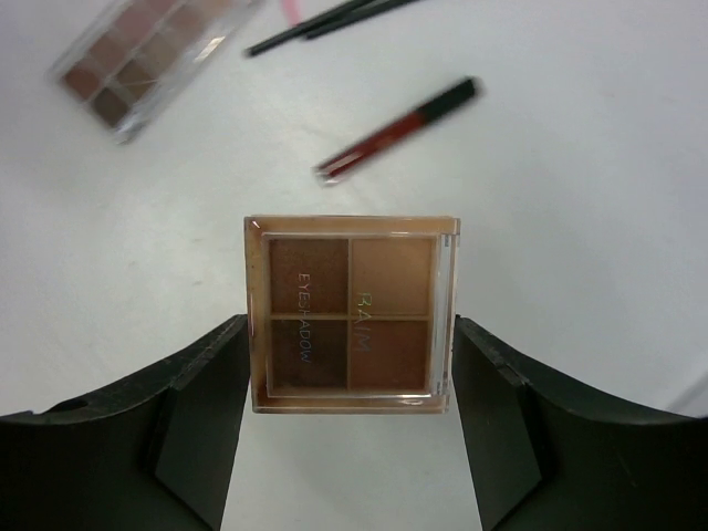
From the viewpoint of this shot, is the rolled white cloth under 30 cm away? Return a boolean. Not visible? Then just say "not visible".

not visible

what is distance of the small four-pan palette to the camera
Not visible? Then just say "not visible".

13.6 cm

